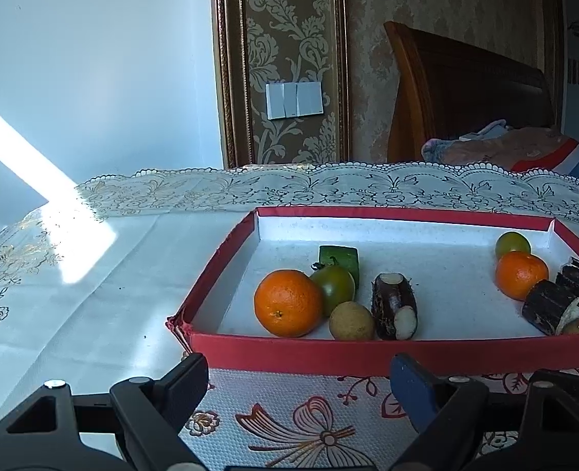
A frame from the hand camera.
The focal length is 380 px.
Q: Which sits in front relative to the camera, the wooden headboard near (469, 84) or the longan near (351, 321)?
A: the longan
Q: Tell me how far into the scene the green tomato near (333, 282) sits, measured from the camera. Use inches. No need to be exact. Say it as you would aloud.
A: ten inches
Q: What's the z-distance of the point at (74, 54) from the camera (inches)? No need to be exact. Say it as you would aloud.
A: twenty-six inches
